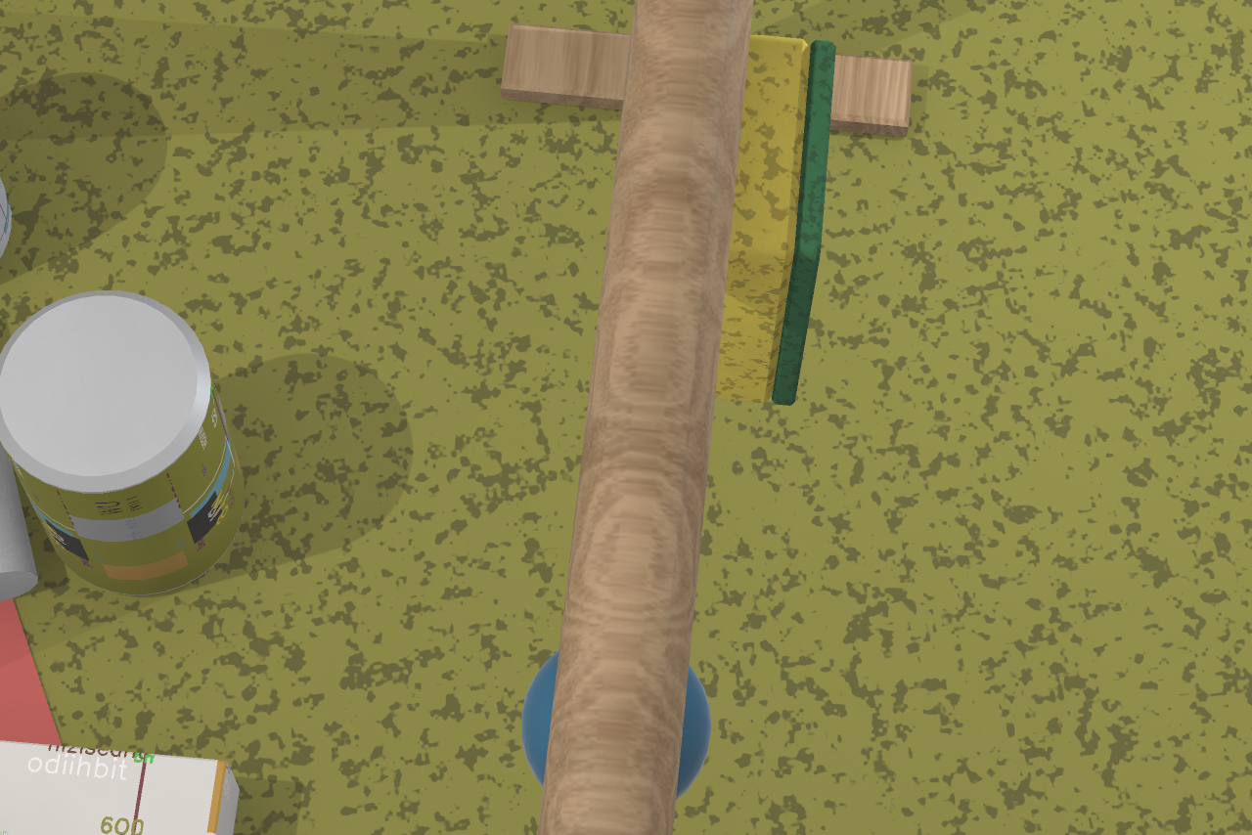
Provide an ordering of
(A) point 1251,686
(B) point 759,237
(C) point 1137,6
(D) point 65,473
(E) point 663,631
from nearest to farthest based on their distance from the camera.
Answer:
(E) point 663,631
(B) point 759,237
(D) point 65,473
(A) point 1251,686
(C) point 1137,6

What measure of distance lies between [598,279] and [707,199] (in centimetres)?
45.2

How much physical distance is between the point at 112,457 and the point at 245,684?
12.3 cm

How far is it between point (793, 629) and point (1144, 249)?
0.685 ft

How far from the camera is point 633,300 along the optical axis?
609 millimetres

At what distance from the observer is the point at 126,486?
0.920 metres

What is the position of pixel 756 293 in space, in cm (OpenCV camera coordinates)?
(3.1, -2.9, 66.1)

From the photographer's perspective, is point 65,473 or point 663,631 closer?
point 663,631

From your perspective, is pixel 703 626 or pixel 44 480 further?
pixel 703 626

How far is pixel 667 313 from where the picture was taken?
1.988 feet

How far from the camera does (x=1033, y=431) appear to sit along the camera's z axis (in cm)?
104.7

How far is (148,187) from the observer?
1083mm

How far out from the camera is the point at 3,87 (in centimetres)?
110.0

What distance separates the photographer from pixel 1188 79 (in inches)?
43.62

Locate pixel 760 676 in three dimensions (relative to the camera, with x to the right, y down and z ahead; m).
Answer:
(0.049, 0.094, 1.008)

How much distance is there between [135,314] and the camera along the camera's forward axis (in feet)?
3.086

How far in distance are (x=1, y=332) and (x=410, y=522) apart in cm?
17.5
